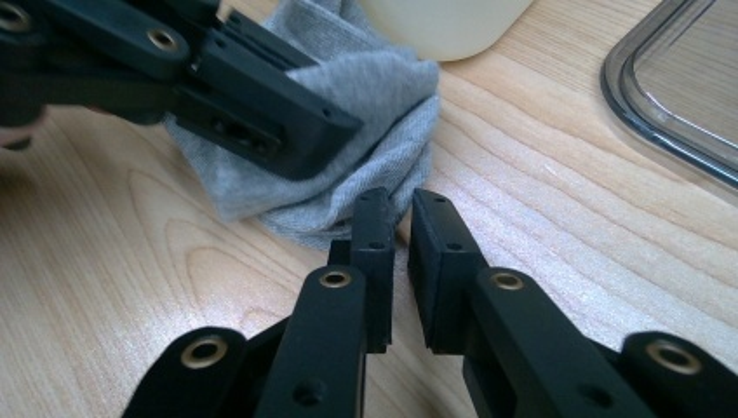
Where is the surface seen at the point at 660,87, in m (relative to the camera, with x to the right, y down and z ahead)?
(0.098, -0.040, 0.126)

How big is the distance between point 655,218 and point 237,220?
0.125 meters

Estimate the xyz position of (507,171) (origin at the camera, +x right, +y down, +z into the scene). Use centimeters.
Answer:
(4.4, -1.2, 12.0)

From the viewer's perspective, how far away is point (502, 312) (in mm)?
59

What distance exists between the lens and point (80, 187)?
138mm

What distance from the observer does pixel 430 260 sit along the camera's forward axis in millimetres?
76

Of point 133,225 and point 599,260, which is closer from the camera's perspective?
point 599,260

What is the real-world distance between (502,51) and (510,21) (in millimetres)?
11

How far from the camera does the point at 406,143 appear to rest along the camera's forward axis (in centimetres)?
9.3

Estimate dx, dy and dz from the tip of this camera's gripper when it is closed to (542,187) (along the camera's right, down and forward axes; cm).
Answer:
(4.5, -1.3, 0.3)

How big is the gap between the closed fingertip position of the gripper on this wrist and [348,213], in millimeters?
24

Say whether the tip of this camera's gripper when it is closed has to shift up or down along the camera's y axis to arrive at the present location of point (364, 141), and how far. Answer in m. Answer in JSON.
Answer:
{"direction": "up", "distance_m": 0.023}

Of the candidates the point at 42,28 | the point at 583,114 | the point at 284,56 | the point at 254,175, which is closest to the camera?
the point at 42,28

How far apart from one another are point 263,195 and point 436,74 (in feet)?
0.185

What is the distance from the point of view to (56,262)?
12.4 centimetres

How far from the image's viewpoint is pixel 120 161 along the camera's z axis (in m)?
0.141

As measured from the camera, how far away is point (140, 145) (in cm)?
14.4

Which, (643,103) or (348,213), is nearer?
(348,213)

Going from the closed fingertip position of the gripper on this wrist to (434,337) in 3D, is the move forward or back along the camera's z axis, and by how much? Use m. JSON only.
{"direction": "back", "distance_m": 0.036}

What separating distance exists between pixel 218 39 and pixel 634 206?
0.118 meters

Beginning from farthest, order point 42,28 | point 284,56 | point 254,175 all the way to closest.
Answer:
1. point 254,175
2. point 284,56
3. point 42,28

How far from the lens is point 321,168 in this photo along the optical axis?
8.8 cm

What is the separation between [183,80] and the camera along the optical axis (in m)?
0.078

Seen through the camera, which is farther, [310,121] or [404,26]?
[404,26]

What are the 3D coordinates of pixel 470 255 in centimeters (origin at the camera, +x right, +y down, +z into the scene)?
(1.9, 0.9, 7.1)

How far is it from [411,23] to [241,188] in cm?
8.1
